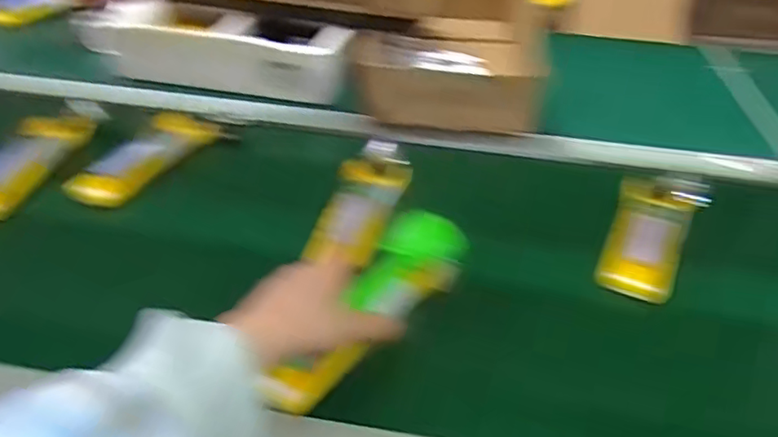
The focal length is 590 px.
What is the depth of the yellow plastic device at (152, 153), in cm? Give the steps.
Edge pixels: (77, 201), (199, 119)
Real size ≈ 16.0 cm
Size in the image = √((199 − 77)² + (201 − 119)²) = 147 px
Depth = focal length × real size ÷ size in the image = 590 × 16.0 ÷ 147 = 64.2 cm
